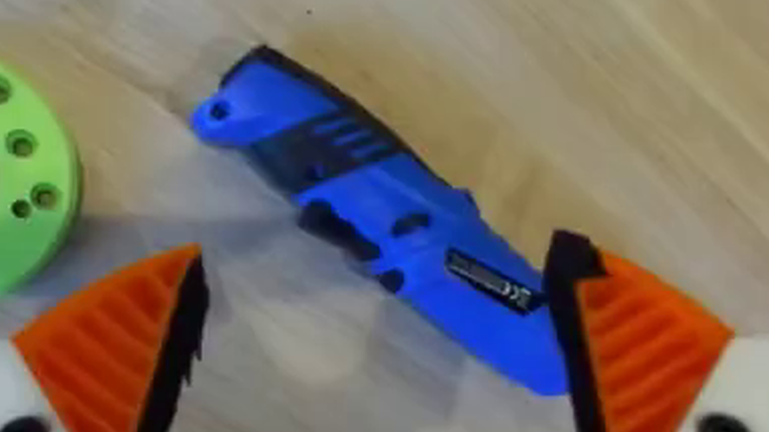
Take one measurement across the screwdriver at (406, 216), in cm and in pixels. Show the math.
Actual size ≈ 4.7 cm
Endpoints: (364, 268), (438, 178)
Size in the image = √((438 − 364)² + (268 − 178)²) = 117 px
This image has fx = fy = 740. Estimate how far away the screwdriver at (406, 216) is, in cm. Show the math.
Distance = focal length × actual size / size in the image = 740 × 4.7 / 117 = 29.7 cm
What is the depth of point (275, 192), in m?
0.309
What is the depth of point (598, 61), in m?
0.385
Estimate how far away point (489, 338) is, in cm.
30.8
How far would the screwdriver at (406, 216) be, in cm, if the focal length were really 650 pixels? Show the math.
Distance = focal length × actual size / size in the image = 650 × 4.7 / 117 = 26.1 cm
